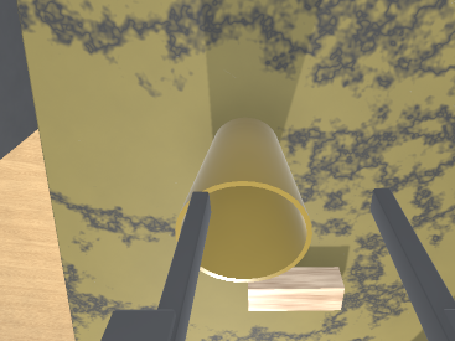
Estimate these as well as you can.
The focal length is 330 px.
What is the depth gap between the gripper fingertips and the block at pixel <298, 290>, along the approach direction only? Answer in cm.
That'd be 10.3 cm.
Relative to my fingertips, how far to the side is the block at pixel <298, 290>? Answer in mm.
Roughly 26 mm right for the block at pixel <298, 290>.
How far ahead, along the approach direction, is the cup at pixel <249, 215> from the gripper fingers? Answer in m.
Roughly 0.074 m ahead of the tips.
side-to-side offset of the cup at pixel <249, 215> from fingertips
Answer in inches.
I'd say 0.8 in left.
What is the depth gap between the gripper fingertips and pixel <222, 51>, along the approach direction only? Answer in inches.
Around 4.8 in to go.
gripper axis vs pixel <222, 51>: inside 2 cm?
no
